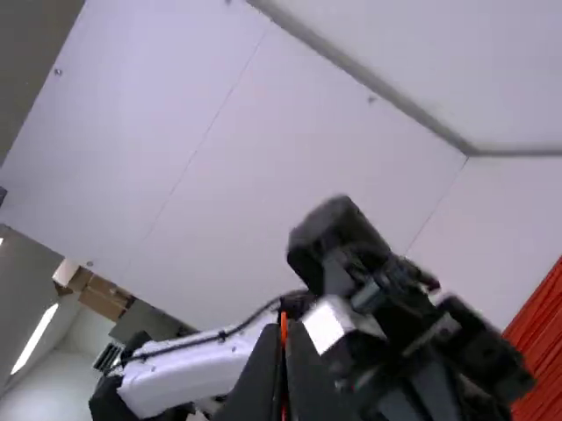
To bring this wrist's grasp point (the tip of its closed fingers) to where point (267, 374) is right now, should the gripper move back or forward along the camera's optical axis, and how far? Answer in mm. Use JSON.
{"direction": "back", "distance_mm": 30}

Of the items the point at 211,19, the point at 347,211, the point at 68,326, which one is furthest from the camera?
the point at 68,326

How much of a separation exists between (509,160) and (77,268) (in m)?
2.741

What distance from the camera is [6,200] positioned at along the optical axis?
2.756 ft

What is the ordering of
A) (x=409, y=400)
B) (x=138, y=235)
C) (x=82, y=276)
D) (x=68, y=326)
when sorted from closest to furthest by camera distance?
(x=409, y=400) → (x=138, y=235) → (x=82, y=276) → (x=68, y=326)

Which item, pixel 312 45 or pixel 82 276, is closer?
pixel 312 45

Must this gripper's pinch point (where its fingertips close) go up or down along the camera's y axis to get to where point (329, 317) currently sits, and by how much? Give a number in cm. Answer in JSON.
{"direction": "down", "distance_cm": 1.9}

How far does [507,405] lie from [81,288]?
9.588ft

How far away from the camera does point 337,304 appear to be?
183mm

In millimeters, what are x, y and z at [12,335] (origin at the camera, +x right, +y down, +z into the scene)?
(-2659, 1195, 3365)

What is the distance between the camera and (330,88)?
84.7cm

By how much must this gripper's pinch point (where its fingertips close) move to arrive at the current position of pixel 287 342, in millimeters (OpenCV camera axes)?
(1, -6, -17)

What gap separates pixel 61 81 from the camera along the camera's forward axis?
0.806 metres

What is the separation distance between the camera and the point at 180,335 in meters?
1.819

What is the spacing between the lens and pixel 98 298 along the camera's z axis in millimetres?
2582

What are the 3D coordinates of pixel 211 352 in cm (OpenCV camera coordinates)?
(-6.9, 13.3, 33.1)

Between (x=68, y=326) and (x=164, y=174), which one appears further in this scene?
(x=68, y=326)

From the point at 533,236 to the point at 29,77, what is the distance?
3.580 feet

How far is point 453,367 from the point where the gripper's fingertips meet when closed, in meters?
0.144

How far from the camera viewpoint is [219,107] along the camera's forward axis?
83.4cm

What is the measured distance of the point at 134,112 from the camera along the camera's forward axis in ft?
2.702

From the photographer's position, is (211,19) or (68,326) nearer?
(211,19)

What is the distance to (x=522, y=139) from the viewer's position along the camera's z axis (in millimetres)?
693

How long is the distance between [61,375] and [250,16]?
4831 mm

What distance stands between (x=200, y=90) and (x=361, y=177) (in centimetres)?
45.1

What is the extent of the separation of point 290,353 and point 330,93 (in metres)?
0.851

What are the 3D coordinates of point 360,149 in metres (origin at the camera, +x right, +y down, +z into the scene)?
(0.199, -0.165, 0.874)
